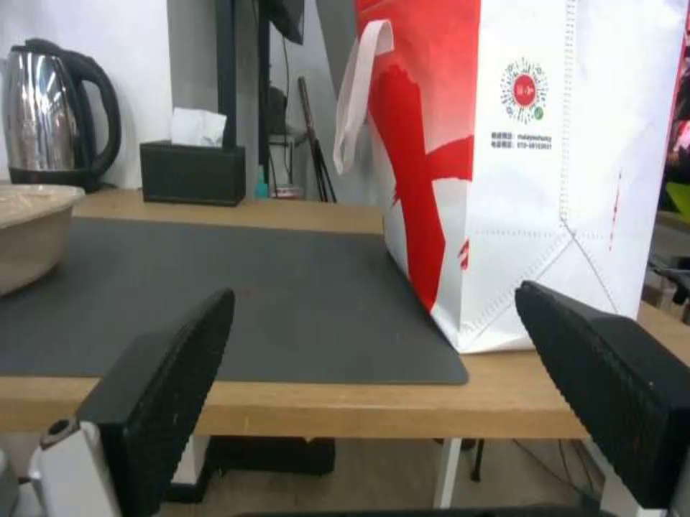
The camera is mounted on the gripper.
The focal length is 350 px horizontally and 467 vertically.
<question>nearer the camera? the spot at pixel x=435, y=430 or the spot at pixel x=307, y=68</question>
<answer>The spot at pixel x=435, y=430</answer>
<question>nearer the camera? the spot at pixel x=329, y=456 or the spot at pixel x=505, y=199</question>
<answer>The spot at pixel x=505, y=199</answer>
<question>nearer the camera? the spot at pixel x=282, y=457 or the spot at pixel x=66, y=333</question>
<answer>The spot at pixel x=66, y=333</answer>
<question>I need the actual distance from the spot at pixel x=329, y=456 to the spot at pixel x=435, y=430, not the on-screen one. I need it in cm. No need to be exact. Write numbers in words.</question>
<answer>One hundred six centimetres</answer>
<question>What is the depth value of the spot at pixel x=466, y=294 in cm? No need to be exact. Write numbers in words.</question>
<answer>Thirty-three centimetres</answer>
<question>What's the spatial distance between the spot at pixel x=282, y=457 and the spot at pixel x=505, y=199 in cm? No need to be exact. Write numbers in words.</question>
<answer>One hundred thirteen centimetres</answer>
<question>Measure how far the spot at pixel x=66, y=333 and the spot at pixel x=307, y=68 are from each other. I need it in cm. No need to be exact. Write numbers in words.</question>
<answer>Two hundred sixty-four centimetres</answer>
